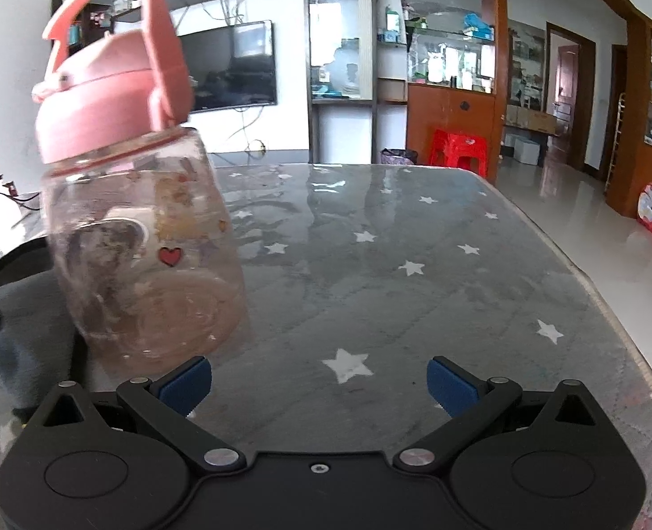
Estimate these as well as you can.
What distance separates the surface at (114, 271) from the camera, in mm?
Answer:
142 millimetres.
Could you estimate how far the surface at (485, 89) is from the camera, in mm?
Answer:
2204 millimetres from the camera.
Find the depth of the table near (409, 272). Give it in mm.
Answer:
Approximately 290 millimetres.
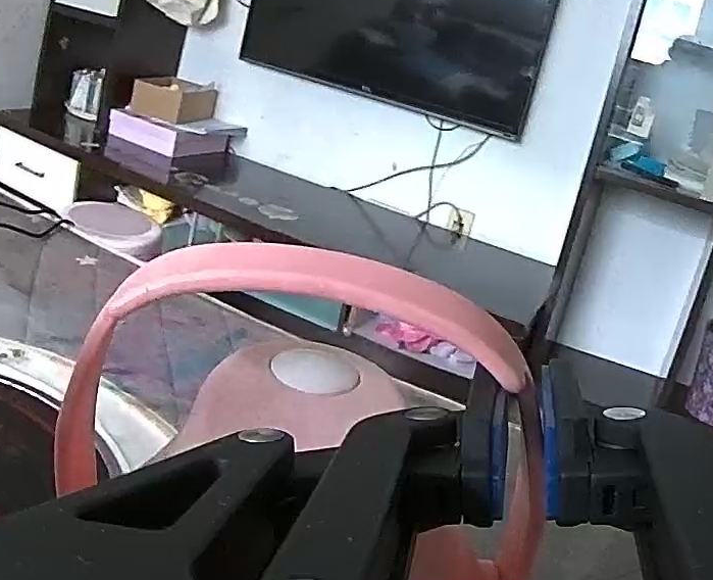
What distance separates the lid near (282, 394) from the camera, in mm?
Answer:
165 millimetres.
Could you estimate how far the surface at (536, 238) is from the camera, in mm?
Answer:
2439 millimetres from the camera.
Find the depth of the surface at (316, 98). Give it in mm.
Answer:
Approximately 2645 millimetres.
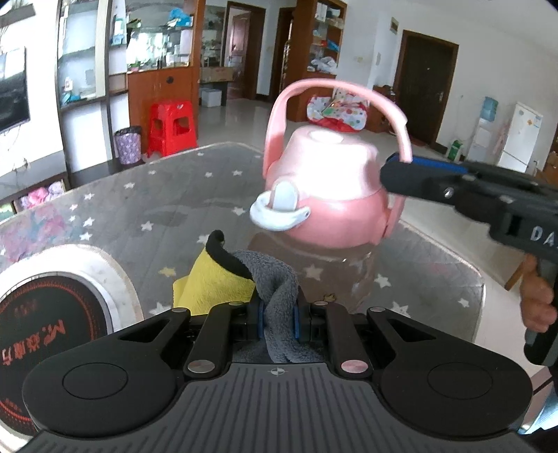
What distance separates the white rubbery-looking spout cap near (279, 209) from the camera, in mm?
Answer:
151 millimetres.
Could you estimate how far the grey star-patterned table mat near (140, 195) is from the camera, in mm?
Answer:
448 millimetres from the camera.
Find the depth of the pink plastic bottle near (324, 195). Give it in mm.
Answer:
Approximately 151 millimetres.
